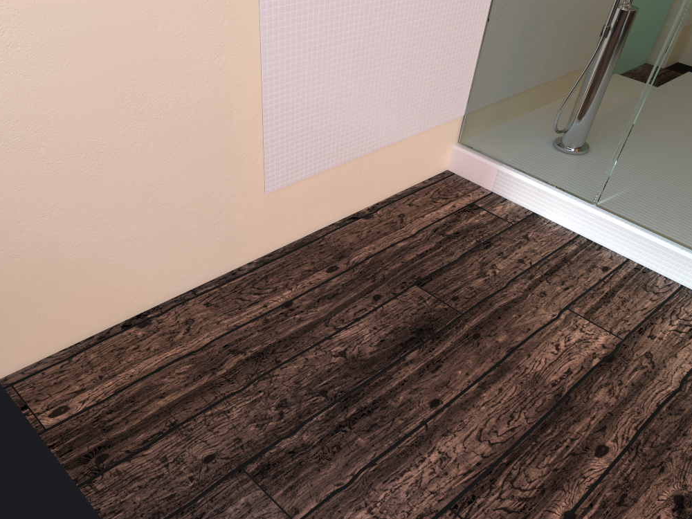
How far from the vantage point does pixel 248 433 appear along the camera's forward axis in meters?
1.61

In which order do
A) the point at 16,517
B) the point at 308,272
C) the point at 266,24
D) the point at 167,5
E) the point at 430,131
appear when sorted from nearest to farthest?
the point at 16,517, the point at 167,5, the point at 266,24, the point at 308,272, the point at 430,131

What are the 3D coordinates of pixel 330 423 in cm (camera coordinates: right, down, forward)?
(-4, 45, 165)

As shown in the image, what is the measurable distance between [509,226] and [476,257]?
0.92 feet

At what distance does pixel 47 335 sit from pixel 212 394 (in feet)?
1.64

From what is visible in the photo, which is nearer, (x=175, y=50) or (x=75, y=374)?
(x=175, y=50)

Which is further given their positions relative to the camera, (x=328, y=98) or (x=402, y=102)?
(x=402, y=102)

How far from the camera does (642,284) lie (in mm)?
2219

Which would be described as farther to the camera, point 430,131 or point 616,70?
point 430,131

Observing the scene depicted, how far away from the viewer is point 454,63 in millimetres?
2392

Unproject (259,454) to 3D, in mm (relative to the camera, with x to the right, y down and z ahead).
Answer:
(-223, 504, 1569)

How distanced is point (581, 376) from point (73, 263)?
150cm

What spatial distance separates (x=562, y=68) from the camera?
7.34 feet

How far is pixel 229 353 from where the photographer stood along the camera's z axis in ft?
6.00

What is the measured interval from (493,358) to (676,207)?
35.1 inches

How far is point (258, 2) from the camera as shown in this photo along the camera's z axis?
1.63 meters

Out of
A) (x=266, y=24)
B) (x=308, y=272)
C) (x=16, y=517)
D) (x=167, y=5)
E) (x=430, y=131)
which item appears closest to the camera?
(x=16, y=517)

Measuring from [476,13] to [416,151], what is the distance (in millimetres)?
555

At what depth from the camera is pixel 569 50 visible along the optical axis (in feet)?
7.20

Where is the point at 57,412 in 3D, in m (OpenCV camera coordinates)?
(-0.77, 0.41, 1.62)

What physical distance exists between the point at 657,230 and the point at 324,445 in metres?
1.47

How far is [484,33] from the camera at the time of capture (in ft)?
7.91

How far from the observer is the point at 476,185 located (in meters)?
2.71
